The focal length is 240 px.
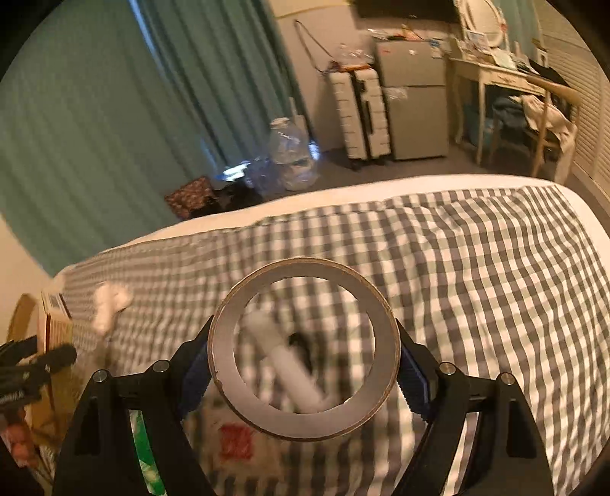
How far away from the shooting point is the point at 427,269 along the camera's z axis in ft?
0.571

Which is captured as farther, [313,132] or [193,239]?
[313,132]

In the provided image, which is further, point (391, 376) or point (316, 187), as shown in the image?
point (316, 187)

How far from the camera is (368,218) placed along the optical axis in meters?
0.226

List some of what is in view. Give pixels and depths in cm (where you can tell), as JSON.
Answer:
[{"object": "white suitcase", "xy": [360, 115], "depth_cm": 115.1}, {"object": "teal curtain", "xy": [95, 134]}, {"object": "grey cabinet", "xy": [416, 99], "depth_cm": 100.6}]

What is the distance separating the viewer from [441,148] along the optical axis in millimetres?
1233

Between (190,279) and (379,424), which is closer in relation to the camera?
(379,424)

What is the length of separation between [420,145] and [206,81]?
5.374 feet

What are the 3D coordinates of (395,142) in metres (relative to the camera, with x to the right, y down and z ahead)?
(0.552, -0.691, 1.248)

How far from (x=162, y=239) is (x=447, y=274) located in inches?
15.02

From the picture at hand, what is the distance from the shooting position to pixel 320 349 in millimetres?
176

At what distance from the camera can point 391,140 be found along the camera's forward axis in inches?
49.46

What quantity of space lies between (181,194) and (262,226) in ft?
4.903

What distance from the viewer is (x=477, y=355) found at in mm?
129

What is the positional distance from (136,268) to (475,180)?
20.13 inches

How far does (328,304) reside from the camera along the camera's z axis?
18.6 centimetres

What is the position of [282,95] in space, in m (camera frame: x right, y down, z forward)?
(-0.168, -1.183, 1.442)

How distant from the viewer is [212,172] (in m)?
1.815
